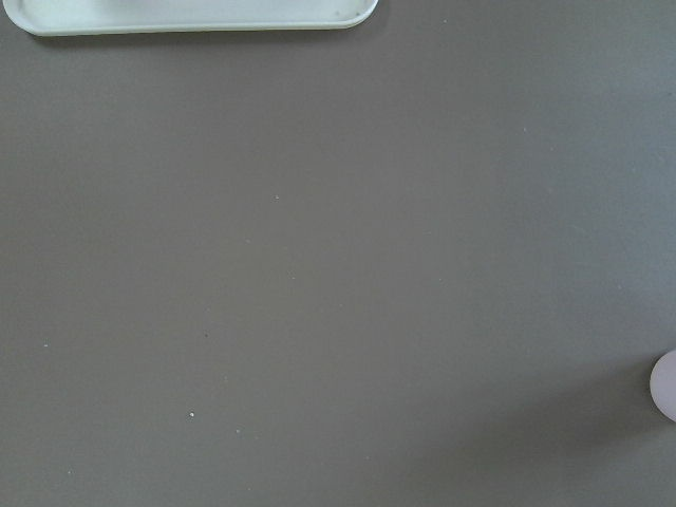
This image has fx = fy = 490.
* **the surface at <480, 250> depth value:** 391mm
* **viewer distance to the surface at <392, 391>:** 380mm
* **viewer distance to the surface at <149, 277>:** 385mm
* **the surface at <614, 348> depth from viewpoint:** 386mm
* **sensor-to-surface at <81, 201> distance:** 390mm
